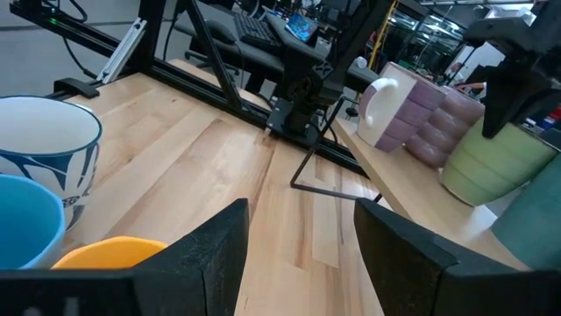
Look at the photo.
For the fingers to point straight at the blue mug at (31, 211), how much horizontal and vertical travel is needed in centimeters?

18.3 cm to the left, 4.7 cm down

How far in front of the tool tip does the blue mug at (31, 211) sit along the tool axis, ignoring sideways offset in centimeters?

7.4 cm

